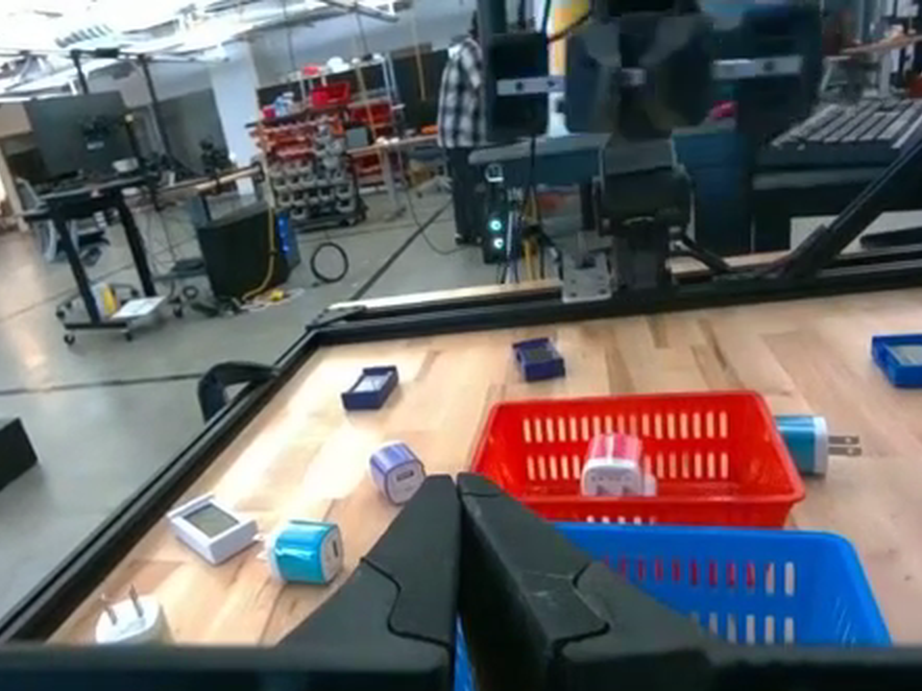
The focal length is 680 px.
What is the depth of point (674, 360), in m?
0.574
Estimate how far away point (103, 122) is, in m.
3.541
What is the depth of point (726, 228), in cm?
93.1
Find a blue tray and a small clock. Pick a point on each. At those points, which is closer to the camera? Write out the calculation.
Blue tray: at (770, 585), depth ~ 26.9 cm
Small clock: at (213, 531), depth ~ 43.0 cm
Compare the depths: 26.9 < 43.0
Answer: blue tray
